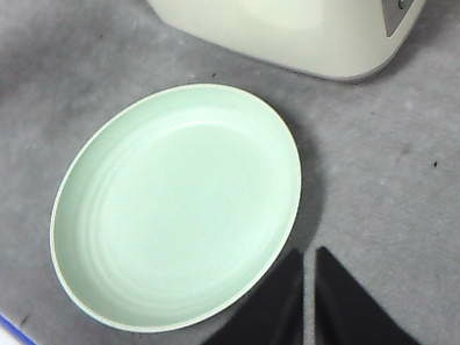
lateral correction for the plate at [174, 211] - Left.
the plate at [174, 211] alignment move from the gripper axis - Left by 104 mm, then down by 131 mm.
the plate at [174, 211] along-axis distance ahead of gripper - 259 mm.
